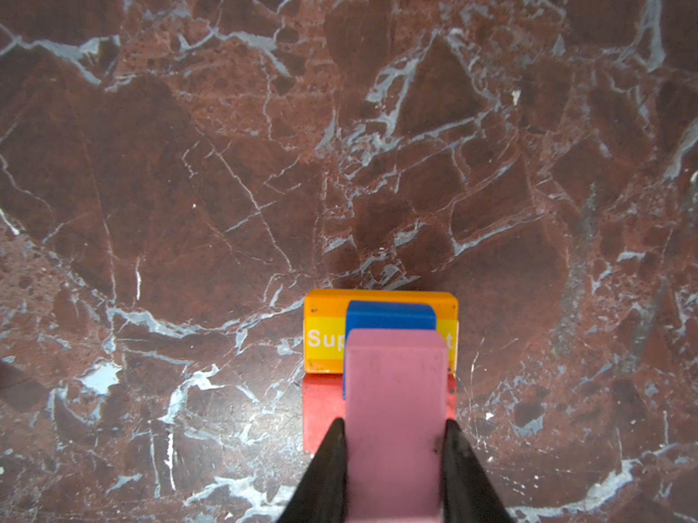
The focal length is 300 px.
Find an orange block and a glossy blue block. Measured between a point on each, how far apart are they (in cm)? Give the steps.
Orange block: pixel (327, 303), depth ~ 11.1 cm
Glossy blue block: pixel (391, 315), depth ~ 9.9 cm
Gap in the image plane ~ 2.4 cm
Depth gap = 11.1 - 9.9 = 1.2 cm
Straight-line distance = sqrt(gap in the image plane**2 + depth gap**2) = sqrt(2.4**2 + 1.2**2) = 2.7 cm
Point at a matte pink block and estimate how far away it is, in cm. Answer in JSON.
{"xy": [396, 385], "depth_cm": 8.1}
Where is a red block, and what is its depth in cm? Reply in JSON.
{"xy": [319, 408], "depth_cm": 11.4}
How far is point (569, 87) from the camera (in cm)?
14.6
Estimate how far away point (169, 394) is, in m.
0.158
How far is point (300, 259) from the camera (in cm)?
15.2
